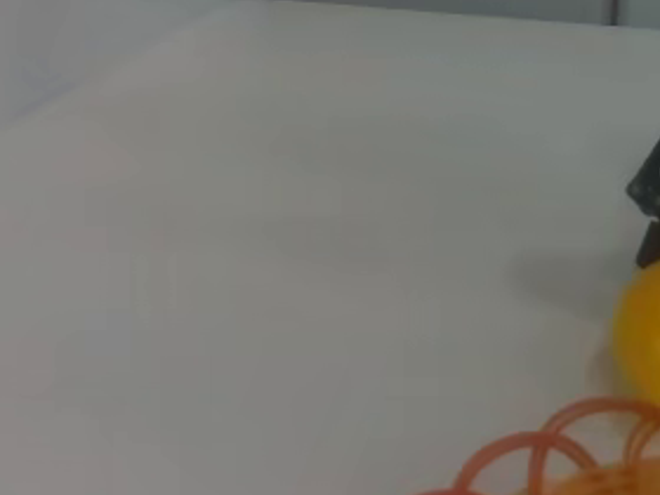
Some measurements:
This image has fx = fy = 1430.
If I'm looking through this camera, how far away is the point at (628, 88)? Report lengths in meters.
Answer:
Its depth is about 0.780 meters.
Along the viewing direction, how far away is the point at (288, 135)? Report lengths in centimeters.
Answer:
I'd estimate 72.8 centimeters.
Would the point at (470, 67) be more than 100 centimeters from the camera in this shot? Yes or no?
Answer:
no
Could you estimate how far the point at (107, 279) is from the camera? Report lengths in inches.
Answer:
22.8 inches from the camera.
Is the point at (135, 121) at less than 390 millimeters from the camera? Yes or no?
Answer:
no
